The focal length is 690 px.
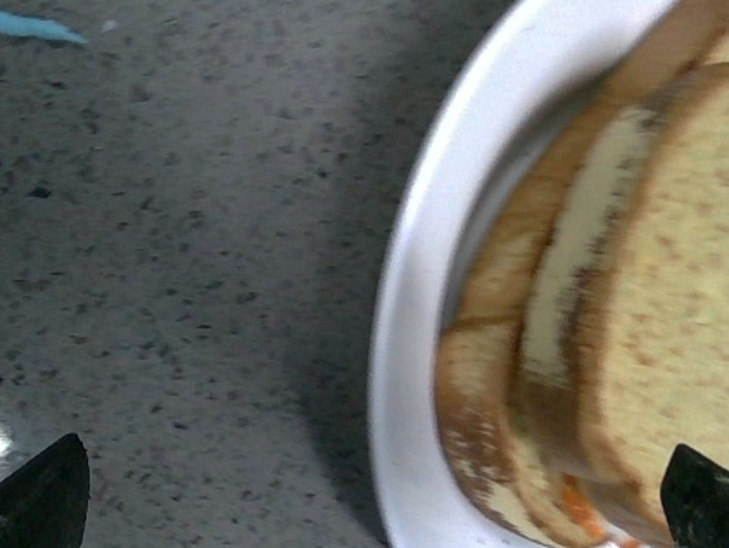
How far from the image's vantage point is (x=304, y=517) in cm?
16.5

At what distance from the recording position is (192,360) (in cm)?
14.2

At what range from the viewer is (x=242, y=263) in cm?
14.7

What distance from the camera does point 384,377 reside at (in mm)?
137

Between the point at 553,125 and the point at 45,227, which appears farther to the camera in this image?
the point at 553,125

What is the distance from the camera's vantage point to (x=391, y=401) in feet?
0.461

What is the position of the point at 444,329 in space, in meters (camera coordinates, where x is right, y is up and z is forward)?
(0.018, -0.013, 0.162)

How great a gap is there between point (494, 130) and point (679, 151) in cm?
3.7

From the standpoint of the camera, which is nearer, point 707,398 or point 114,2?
point 114,2

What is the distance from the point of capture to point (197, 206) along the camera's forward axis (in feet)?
0.458

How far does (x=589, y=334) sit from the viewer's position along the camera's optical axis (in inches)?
5.21

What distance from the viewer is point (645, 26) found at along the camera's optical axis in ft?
0.597

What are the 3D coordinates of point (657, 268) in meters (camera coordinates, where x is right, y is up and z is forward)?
(0.057, 0.001, 0.141)

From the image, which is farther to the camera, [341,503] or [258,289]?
[341,503]

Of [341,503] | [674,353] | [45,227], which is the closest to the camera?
[45,227]

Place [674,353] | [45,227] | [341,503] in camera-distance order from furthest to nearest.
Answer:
[341,503], [674,353], [45,227]

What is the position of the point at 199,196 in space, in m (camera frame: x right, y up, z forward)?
(-0.034, 0.016, 0.140)

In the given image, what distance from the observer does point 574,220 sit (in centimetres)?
14.3

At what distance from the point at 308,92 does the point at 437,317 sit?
0.187 feet

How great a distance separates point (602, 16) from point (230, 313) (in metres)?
0.110

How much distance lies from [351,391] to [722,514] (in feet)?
0.310

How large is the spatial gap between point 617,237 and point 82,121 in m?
0.101
